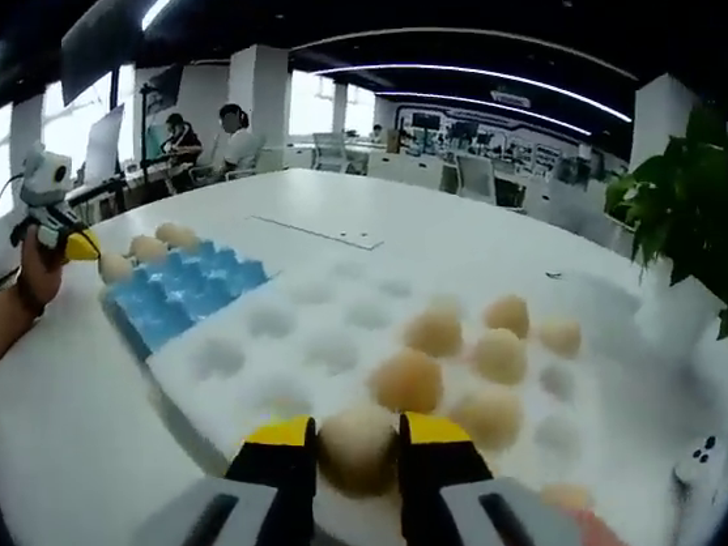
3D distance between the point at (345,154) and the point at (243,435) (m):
3.00
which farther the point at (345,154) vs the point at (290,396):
point at (345,154)
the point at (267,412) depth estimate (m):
0.12
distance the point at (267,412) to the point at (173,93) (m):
2.10
